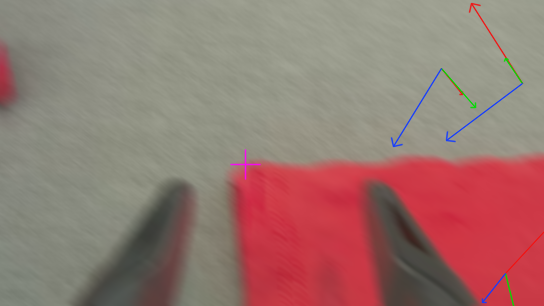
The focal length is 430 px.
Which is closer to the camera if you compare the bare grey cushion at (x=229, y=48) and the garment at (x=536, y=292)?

the garment

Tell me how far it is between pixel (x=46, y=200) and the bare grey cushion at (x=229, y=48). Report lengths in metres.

approximately 0.101 m

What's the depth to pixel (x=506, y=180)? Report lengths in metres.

approximately 0.161 m

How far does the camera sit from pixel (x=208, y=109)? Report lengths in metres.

approximately 0.172 m

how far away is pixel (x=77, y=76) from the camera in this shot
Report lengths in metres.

approximately 0.175 m

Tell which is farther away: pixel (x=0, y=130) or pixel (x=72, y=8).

pixel (x=72, y=8)

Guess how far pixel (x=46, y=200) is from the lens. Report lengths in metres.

approximately 0.141 m

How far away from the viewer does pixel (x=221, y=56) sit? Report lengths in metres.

approximately 0.191 m

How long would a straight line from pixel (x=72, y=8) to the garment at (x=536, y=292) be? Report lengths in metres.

approximately 0.223 m

